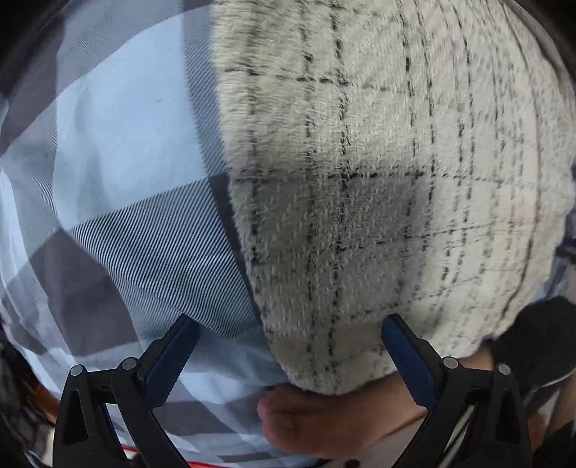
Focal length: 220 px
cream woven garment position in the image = (377, 186)
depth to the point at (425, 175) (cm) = 7.0
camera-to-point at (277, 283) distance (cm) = 7.9
